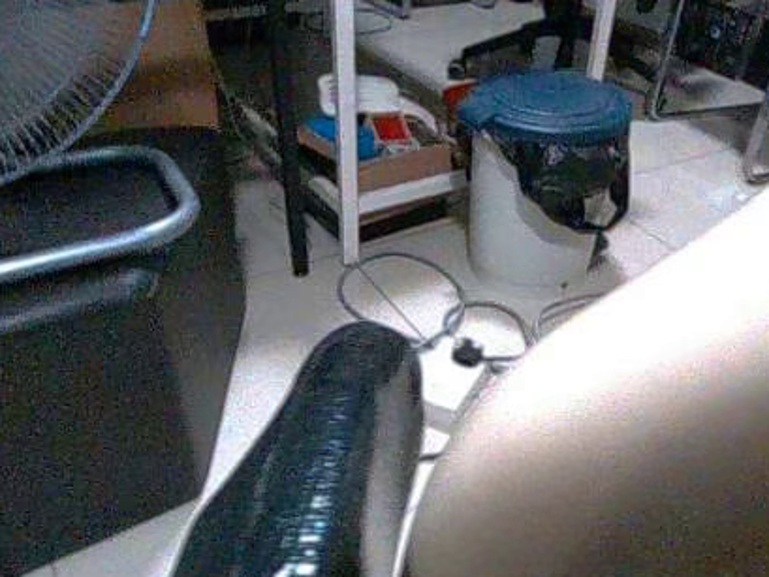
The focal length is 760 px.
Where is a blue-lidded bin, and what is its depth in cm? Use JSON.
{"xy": [549, 130], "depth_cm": 106.4}
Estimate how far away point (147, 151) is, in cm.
84.3
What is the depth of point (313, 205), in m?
1.309
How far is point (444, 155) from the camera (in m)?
1.307
